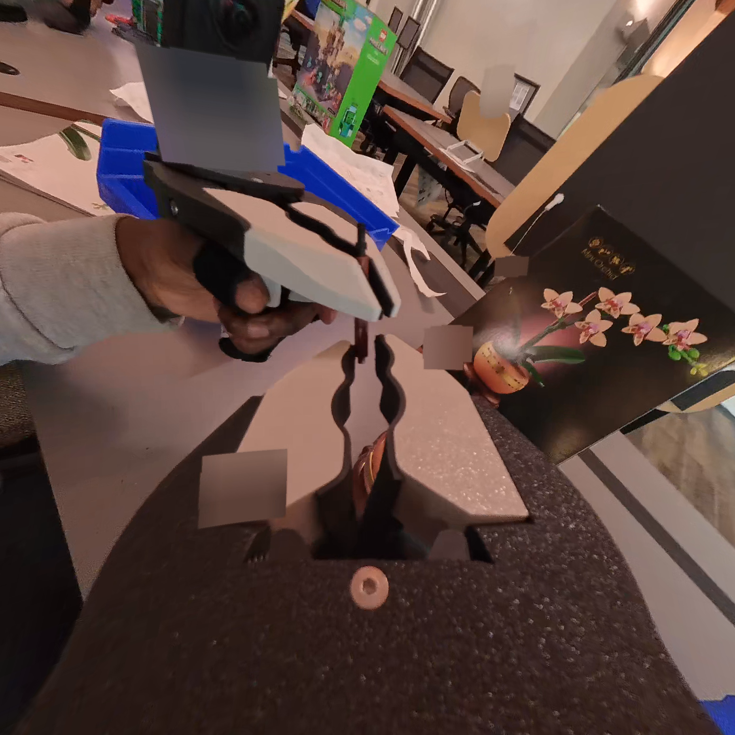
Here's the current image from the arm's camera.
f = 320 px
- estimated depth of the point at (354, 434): 34 cm
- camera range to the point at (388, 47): 77 cm
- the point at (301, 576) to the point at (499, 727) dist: 3 cm
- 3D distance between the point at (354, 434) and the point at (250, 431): 27 cm
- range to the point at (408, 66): 276 cm
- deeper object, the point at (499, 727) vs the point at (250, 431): the point at (250, 431)
